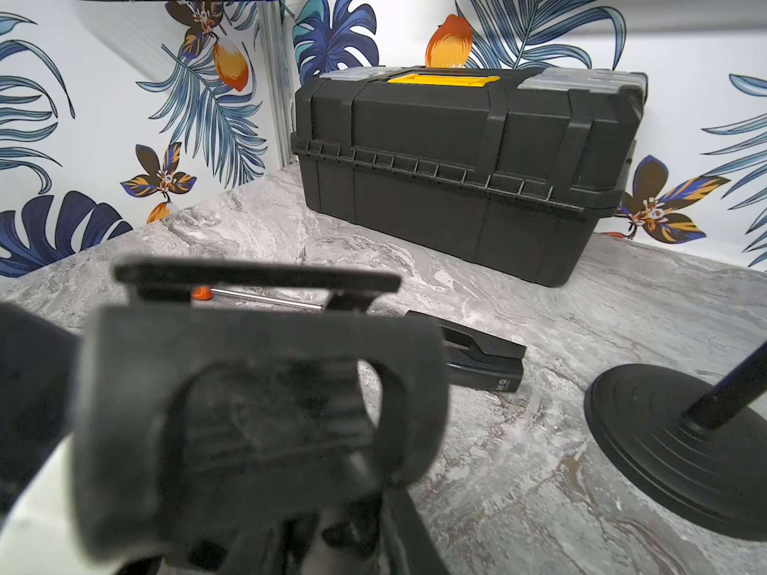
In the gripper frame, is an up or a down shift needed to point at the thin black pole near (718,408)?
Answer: down
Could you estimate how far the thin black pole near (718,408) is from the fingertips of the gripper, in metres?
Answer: 0.274 metres
